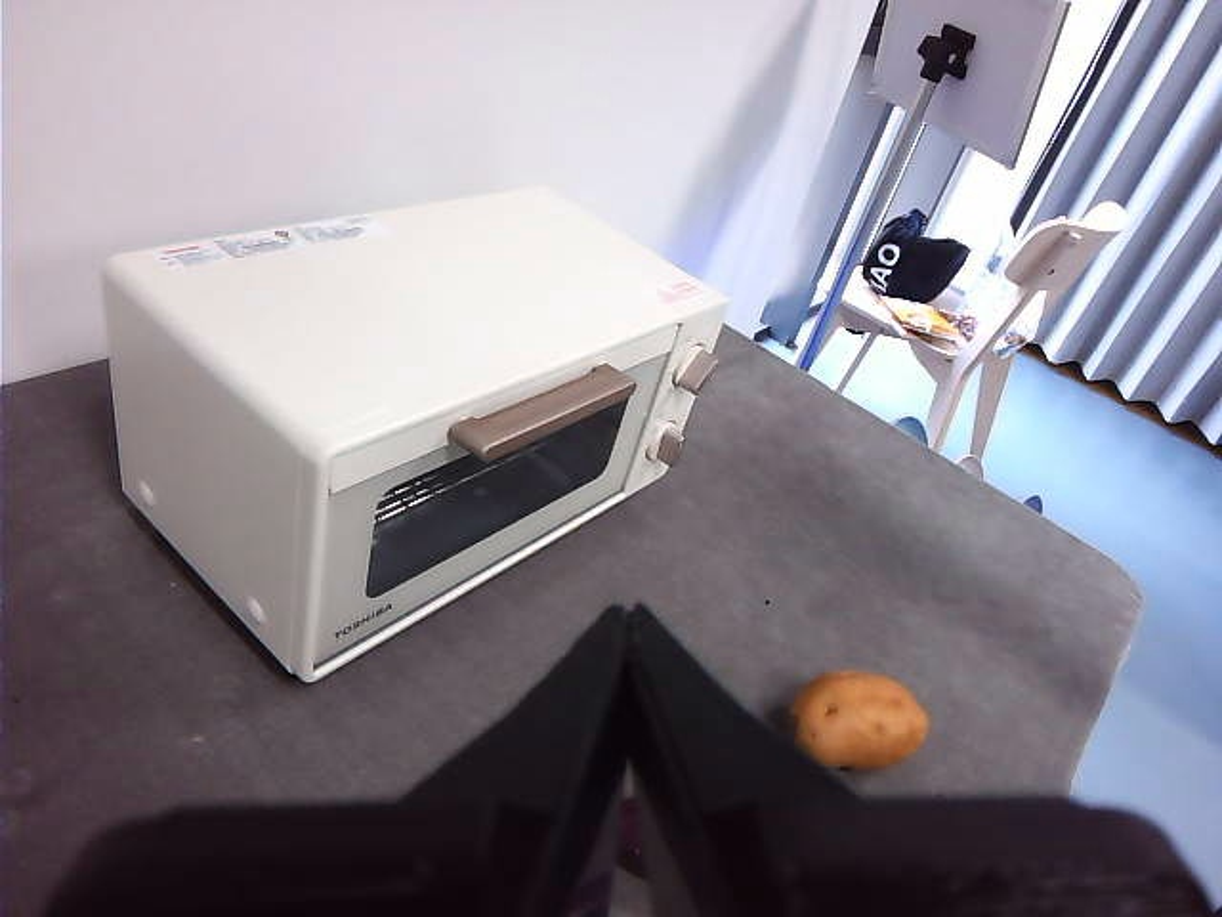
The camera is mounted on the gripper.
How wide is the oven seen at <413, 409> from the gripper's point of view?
about 27.2 centimeters

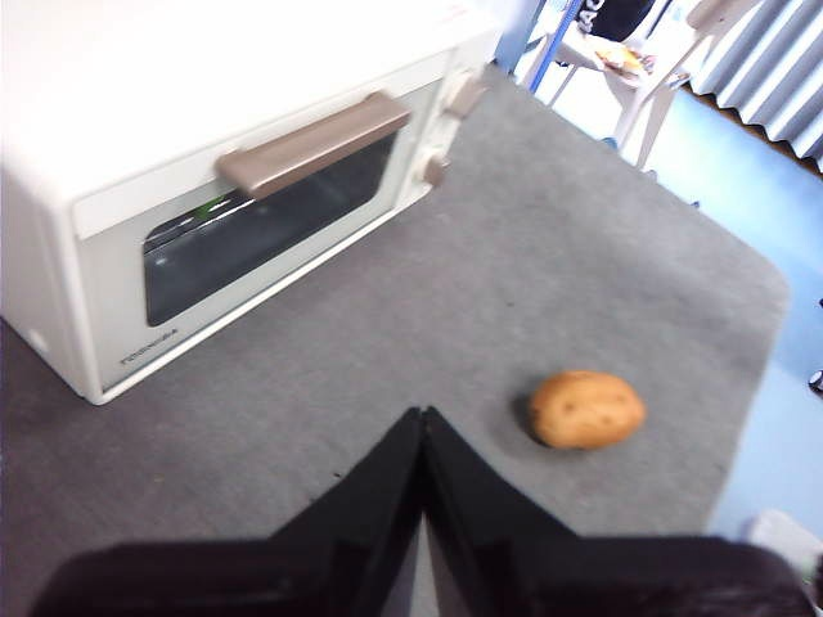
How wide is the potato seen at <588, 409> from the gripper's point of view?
about 6.2 centimeters

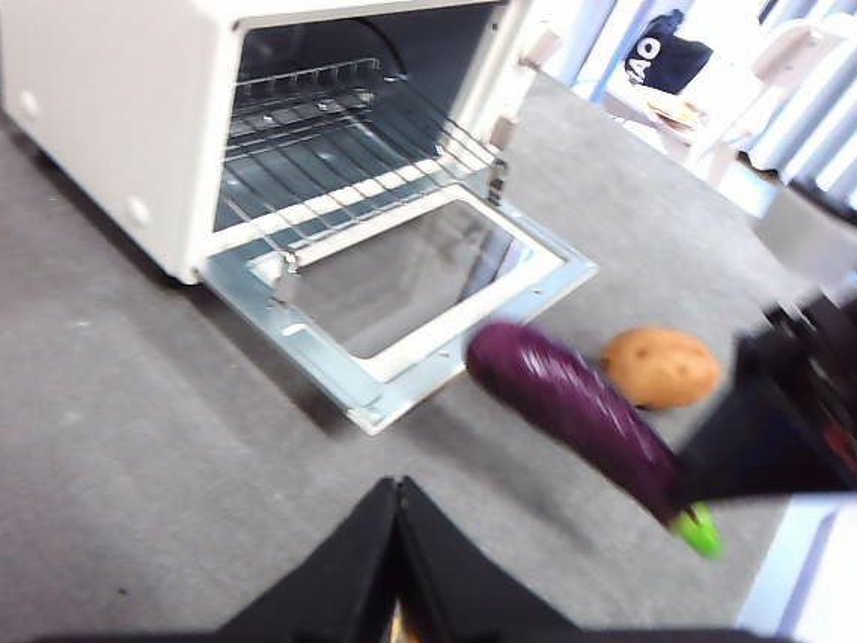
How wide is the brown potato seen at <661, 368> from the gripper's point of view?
about 6.0 centimeters

